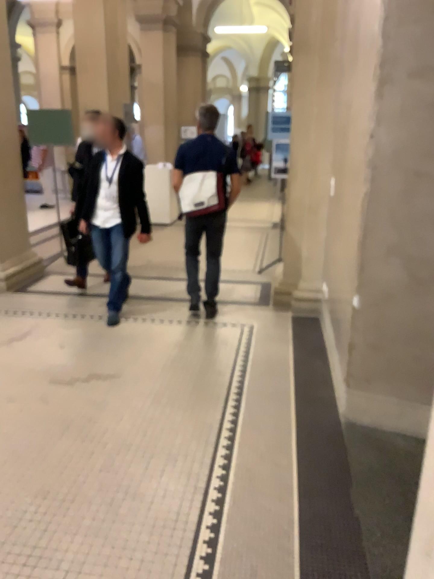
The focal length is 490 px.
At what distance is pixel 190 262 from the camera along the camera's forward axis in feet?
14.2

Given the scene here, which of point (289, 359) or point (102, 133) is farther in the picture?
point (102, 133)

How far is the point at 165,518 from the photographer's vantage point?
6.78ft

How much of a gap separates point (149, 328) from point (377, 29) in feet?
9.04

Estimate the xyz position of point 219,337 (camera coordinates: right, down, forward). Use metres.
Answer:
(0.01, 0.40, 3.96)

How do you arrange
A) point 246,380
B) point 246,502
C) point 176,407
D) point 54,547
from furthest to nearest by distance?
point 246,380, point 176,407, point 246,502, point 54,547

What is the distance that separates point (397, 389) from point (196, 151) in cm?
237

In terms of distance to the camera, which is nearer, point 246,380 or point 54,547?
point 54,547

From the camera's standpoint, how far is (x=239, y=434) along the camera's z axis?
105 inches

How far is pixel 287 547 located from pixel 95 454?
1064 mm

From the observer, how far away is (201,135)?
4000 millimetres

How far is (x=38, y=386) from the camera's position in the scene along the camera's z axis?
314 cm

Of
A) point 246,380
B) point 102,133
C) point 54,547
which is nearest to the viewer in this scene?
point 54,547

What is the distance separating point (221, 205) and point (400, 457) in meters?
2.44

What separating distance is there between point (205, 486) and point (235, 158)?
8.93 ft

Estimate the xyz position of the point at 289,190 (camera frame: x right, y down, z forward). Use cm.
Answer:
(67, -92, 457)

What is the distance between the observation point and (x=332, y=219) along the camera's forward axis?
394cm

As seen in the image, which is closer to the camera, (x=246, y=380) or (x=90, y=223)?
(x=246, y=380)

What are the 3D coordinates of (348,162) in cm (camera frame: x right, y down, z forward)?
(96, -92, 361)

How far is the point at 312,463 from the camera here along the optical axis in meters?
2.42

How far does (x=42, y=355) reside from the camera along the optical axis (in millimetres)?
3604

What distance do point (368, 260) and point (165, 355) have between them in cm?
172

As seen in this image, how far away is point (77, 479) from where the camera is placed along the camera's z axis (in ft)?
7.53
